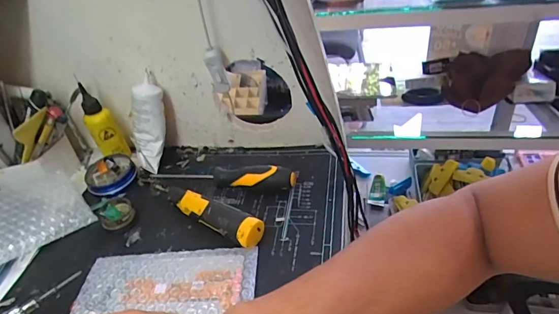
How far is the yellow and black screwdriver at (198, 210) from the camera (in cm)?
45.3
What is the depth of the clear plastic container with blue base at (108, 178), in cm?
52.3
